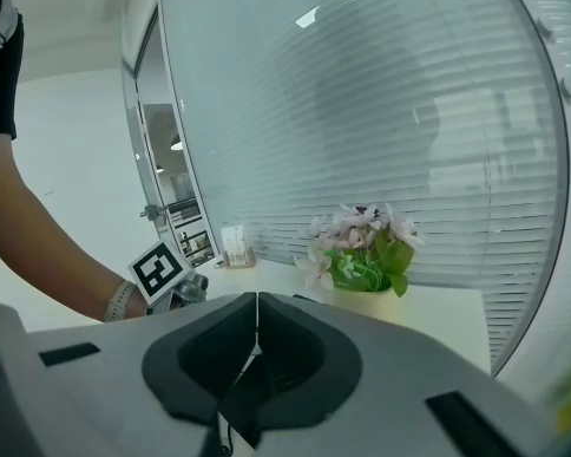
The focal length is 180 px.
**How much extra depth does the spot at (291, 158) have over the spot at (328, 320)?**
Approx. 35.5 centimeters

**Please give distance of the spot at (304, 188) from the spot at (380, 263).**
Approx. 25.9 centimeters

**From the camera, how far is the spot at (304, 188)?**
Approx. 44.7 centimeters

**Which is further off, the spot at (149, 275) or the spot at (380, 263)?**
The spot at (380, 263)

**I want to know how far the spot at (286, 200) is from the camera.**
Approx. 49.7 centimeters

